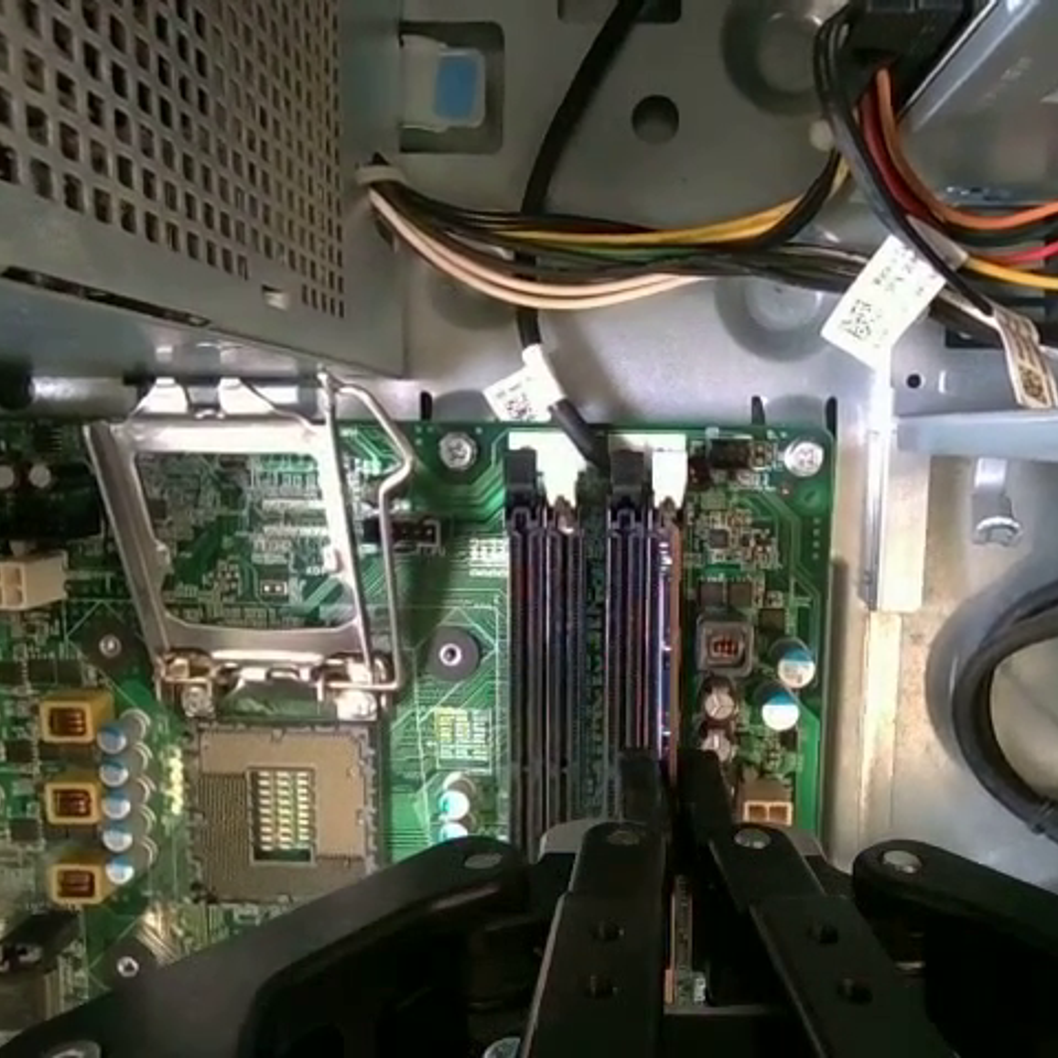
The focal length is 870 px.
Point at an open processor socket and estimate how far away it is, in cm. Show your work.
Position in the image: (289, 796)
Edge pixels: (199, 815), (369, 815)
Apparent span = 369 − 199 = 170 px
Physical span ≈ 3.7 cm
Depth = focal length × physical span / apparent span = 870 × 3.7 / 170 = 18.9 cm
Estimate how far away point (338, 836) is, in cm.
19.1
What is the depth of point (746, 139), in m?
0.182
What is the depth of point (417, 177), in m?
0.183
